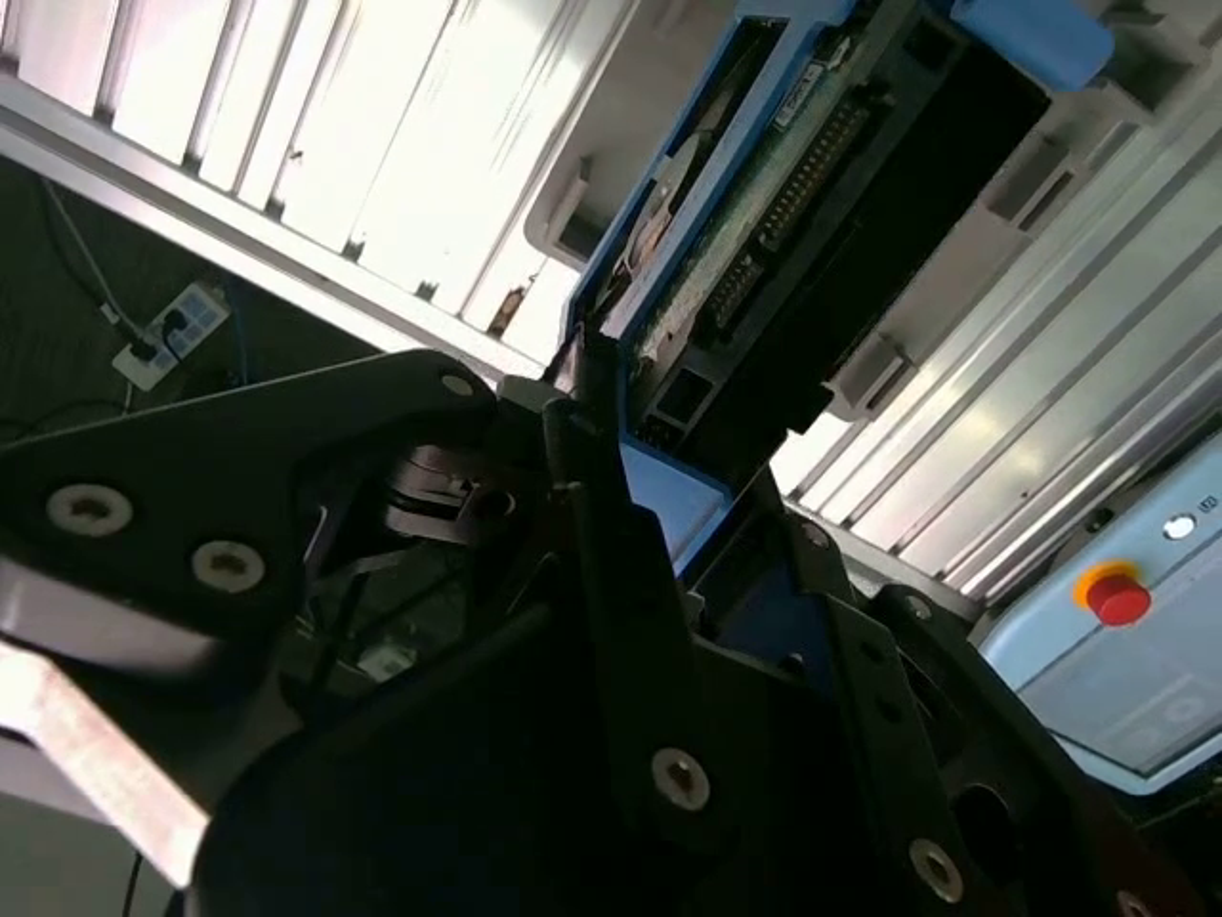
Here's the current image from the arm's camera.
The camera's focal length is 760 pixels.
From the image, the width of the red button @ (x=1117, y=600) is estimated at 0.028 meters.
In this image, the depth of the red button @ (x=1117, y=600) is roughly 0.415 meters.
